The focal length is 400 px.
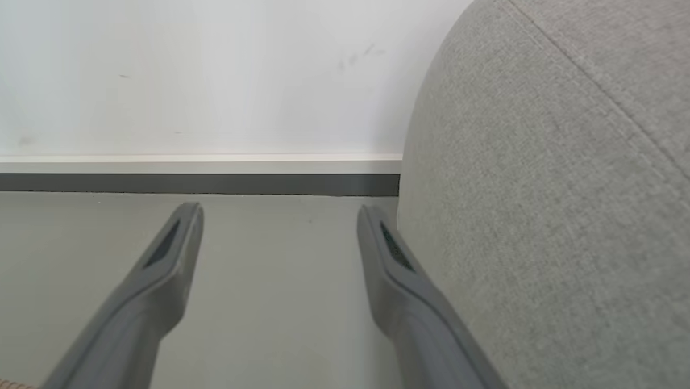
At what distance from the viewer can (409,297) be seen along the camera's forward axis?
80mm

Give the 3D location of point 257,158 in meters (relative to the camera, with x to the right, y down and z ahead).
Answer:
(-0.122, -0.050, 0.533)

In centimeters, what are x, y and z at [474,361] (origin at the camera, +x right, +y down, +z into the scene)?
(2.1, 2.8, 6.9)

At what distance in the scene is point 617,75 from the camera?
0.15 metres

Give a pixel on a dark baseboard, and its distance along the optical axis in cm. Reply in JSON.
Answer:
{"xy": [93, 184], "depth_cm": 56.9}

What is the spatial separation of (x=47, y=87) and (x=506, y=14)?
541mm

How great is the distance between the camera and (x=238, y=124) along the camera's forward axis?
50.5cm

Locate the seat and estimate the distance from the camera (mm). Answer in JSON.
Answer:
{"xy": [617, 150], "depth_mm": 133}

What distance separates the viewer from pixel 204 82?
46.2 cm

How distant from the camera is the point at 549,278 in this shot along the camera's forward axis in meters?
0.13

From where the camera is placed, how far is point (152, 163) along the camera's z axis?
53.3cm

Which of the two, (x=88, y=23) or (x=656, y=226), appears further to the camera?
(x=88, y=23)

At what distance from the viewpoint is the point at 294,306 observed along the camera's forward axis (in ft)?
1.47

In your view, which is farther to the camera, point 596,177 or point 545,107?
point 545,107

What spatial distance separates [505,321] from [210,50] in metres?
0.42

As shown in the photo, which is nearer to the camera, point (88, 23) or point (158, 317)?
point (158, 317)

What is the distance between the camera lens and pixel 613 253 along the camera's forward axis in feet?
0.39

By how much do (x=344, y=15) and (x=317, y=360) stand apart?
361 millimetres

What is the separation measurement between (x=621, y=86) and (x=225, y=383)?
39.0 cm
